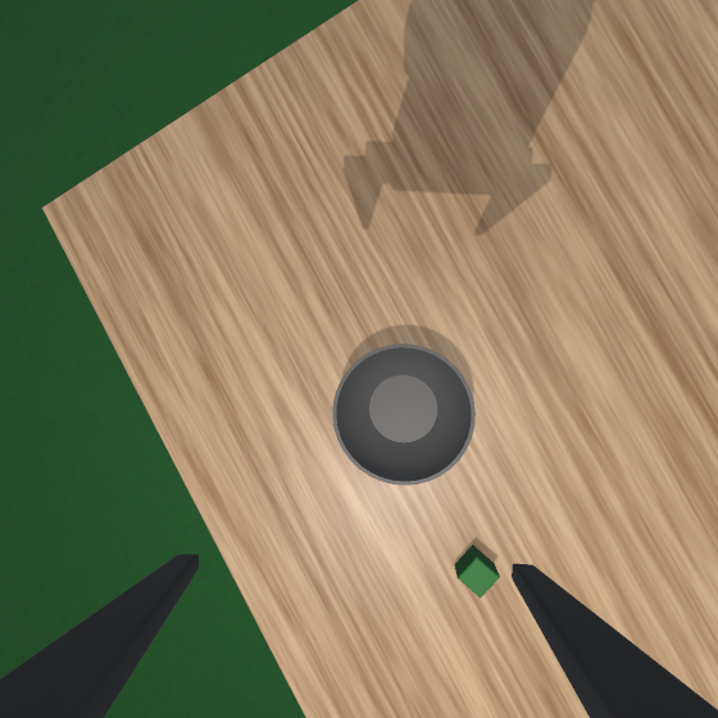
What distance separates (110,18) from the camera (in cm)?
123.3

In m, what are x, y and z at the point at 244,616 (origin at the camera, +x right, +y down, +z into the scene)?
(-0.332, 0.743, 1.221)

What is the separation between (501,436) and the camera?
0.35 m

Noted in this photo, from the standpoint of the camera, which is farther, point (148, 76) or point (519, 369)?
point (148, 76)

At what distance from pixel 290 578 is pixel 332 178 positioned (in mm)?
349

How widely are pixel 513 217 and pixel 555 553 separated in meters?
0.28

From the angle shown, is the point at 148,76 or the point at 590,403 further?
the point at 148,76

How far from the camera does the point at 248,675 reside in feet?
4.01

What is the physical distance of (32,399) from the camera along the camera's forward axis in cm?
128.6

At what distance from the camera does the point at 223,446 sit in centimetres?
37.6

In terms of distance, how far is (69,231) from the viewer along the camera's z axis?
389 mm

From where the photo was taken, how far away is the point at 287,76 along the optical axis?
0.36m

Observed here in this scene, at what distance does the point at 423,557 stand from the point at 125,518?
1.21 meters

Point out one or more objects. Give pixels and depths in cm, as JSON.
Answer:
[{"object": "cube", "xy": [476, 571], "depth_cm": 33.0}, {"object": "bowl", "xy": [404, 414], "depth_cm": 35.3}]

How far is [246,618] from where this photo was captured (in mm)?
1220

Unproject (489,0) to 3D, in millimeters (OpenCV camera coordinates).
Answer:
(105, -290, 342)

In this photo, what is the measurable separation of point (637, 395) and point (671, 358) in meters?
0.04

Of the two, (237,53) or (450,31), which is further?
(237,53)
